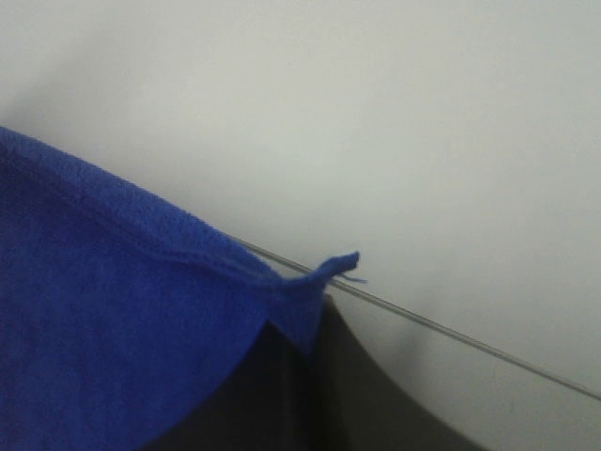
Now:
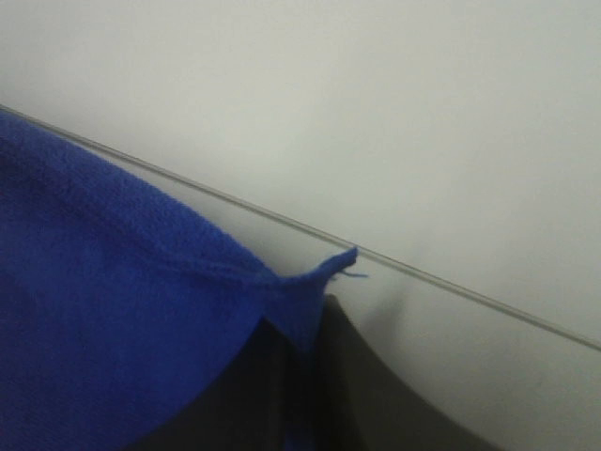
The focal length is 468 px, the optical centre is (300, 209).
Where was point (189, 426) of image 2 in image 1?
on the gripper
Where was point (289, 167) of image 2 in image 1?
[308, 217]
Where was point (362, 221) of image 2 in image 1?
[370, 266]
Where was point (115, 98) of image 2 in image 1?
[159, 153]
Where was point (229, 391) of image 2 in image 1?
on the gripper
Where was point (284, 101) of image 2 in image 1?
[303, 158]
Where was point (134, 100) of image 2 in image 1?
[175, 155]
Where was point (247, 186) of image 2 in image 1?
[272, 233]
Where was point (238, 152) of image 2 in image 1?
[265, 203]
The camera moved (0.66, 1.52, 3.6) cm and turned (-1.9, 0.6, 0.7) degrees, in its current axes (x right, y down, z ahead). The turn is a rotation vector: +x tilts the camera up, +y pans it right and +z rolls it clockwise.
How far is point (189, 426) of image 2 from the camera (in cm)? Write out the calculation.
In image 1: it moves with the camera, so can't triangulate
Depth ~ 6.5 cm
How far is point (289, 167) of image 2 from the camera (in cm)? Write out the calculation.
In image 1: (308, 217)
Lens distortion: small
With the camera's turn undone = (308, 217) rotated by (1.9, -0.6, -0.7) degrees = (303, 201)
Disparity in y = 201 - 167 = 34 px
Pixels from centre = 201 - 209 = -8 px
Depth = (focal length * move down - pixels from centre * move ahead) / disparity = (468 * 1.52 - (-8) * 3.6) / 34 = (711.36 - (-28.8)) / 34 = 740.16 / 34 = 21.8 cm
